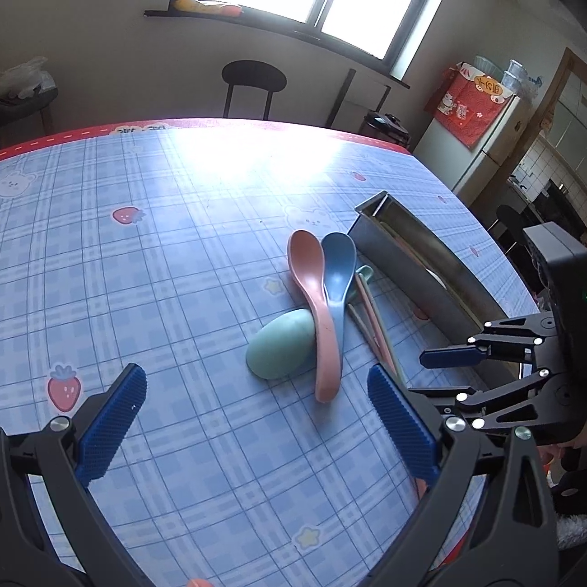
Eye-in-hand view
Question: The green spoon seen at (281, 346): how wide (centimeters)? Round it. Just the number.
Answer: 4

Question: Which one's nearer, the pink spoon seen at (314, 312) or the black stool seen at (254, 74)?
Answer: pink spoon

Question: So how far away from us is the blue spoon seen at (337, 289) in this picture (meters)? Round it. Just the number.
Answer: 0.22

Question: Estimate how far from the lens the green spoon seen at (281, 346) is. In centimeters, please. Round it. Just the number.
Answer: 18

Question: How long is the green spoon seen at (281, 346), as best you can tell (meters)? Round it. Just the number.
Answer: 0.05

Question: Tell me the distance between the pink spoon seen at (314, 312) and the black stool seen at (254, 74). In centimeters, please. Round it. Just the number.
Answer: 99

